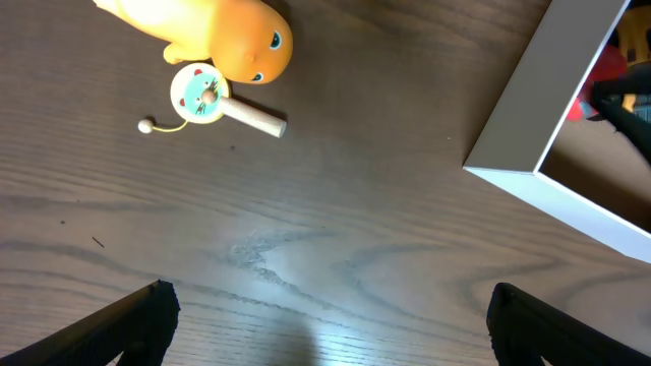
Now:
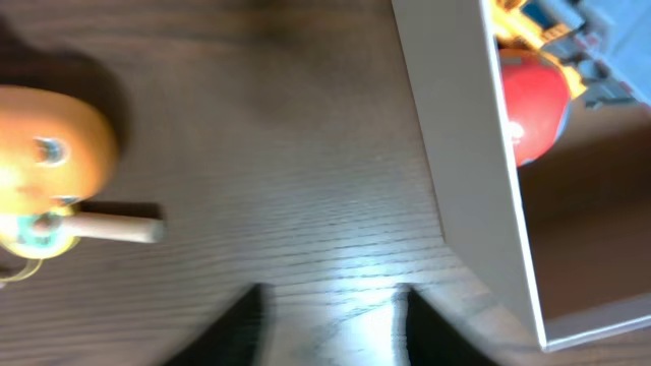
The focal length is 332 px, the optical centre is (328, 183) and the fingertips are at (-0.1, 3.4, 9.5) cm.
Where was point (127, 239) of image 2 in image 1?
[259, 127]
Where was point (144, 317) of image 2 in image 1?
[237, 195]
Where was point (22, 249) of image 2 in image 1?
[180, 109]
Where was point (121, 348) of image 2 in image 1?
[209, 214]
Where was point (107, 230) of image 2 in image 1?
[250, 115]
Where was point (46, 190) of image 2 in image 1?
[259, 63]
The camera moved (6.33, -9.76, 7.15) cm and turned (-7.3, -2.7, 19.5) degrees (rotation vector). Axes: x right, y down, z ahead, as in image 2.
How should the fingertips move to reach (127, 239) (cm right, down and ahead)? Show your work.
Match in image 1: (259, 127)
Lens distortion: small
Without the rotation = (259, 127) rotated by (7.3, 2.7, -19.5) degrees = (251, 108)
Parallax in y = 108 - 239 = -131 px
Pixels from centre = 108 - 183 = -75 px
Depth = (focal length * move down - pixels from centre * move ahead) / parallax = (332 * (-9.76) - (-75) * 7.15) / (-131) = (-3240.32 - (-536.25)) / (-131) = -2704.07 / (-131) = 20.6 cm
Right of the camera = (x - centre x) * depth / focal length = (127 - 328) * 20.6 / 332 = -12.5 cm
Down from the camera = (y - centre y) * depth / focal length = (239 - 183) * 20.6 / 332 = 3.5 cm
From the fingertips = (right, down, depth) - fingertips = (-12.5, 3.5, 20.6) - (-0.1, 3.4, 9.5) = (-12.4, 0.1, 11.1) cm
Would the fingertips close on that exact spot? no
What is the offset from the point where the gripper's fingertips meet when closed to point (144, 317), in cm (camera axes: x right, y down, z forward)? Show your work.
Match in image 1: (237, 195)
Lens distortion: small
Without the rotation = (237, 195) rotated by (7.3, 2.7, -19.5) degrees = (256, 180)
Parallax in y = 180 - 317 = -137 px
Pixels from centre = 180 - 183 = -3 px
Depth = (focal length * move down - pixels from centre * move ahead) / parallax = (332 * (-9.76) - (-3) * 7.15) / (-137) = (-3240.32 - (-21.45)) / (-137) = -3218.87 / (-137) = 23.5 cm
Right of the camera: about -13.2 cm
Down from the camera: about 9.6 cm
From the fingertips = (right, down, depth) - fingertips = (-13.2, 9.6, 23.5) - (-0.1, 3.4, 9.5) = (-13.1, 6.2, 14.0) cm
Would the fingertips close on that exact spot? no
